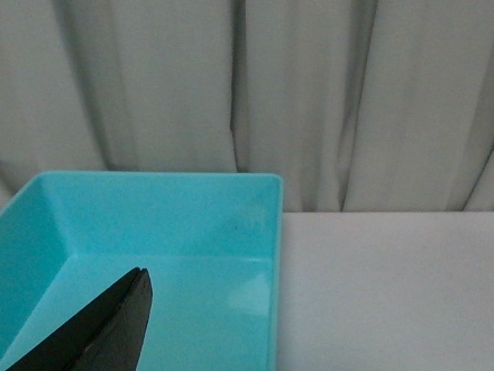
**Question:** How much do the fingers need to go left or right to get in line with the turquoise bin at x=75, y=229? Measure in cm. Answer in JSON. Count right as positive.
**Answer:** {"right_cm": -22.7}

**Question:** How far forward, along the gripper's axis, is the turquoise bin from the tips of the jaws? Measure in cm. Answer in JSON.
**Answer:** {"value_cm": 30.1}

